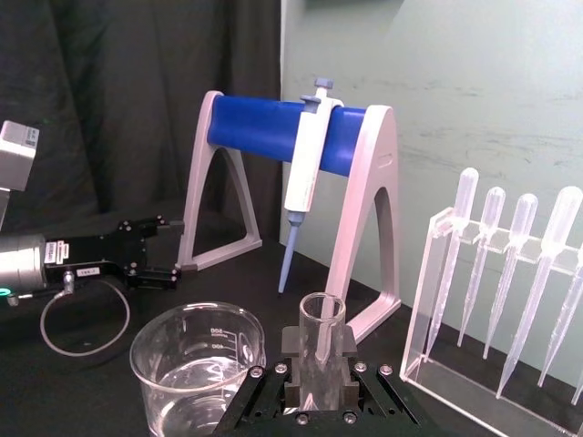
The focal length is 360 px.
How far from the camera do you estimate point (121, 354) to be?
41.0 centimetres

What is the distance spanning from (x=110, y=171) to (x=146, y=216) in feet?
0.434

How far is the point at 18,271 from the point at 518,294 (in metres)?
0.793

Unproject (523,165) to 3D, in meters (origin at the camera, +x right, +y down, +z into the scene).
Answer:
(0.411, -0.096, 0.628)

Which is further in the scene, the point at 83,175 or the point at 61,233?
the point at 83,175

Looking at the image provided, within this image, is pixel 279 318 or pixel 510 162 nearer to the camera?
pixel 279 318

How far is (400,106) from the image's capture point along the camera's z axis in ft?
2.499

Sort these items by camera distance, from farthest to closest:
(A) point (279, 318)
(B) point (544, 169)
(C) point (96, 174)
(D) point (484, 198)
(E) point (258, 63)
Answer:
(E) point (258, 63)
(C) point (96, 174)
(D) point (484, 198)
(B) point (544, 169)
(A) point (279, 318)

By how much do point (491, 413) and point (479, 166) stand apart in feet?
1.553

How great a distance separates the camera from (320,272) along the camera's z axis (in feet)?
1.973

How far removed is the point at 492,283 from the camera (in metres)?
0.723

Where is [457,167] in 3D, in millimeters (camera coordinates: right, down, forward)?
(332, -104, 711)

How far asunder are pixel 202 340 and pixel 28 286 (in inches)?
7.54

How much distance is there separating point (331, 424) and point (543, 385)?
0.405m

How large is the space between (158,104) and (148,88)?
0.131 feet

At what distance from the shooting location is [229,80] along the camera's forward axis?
89.5 cm

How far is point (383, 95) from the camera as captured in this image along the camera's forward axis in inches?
30.75

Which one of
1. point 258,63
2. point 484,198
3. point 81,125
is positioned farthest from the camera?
point 258,63

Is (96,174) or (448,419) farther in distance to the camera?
(96,174)

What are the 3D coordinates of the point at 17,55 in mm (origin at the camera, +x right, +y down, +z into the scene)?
(-472, -284, 615)

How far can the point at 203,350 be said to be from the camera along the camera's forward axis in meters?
0.317

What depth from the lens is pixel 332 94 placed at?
34.48 inches

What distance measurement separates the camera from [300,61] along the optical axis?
917 millimetres
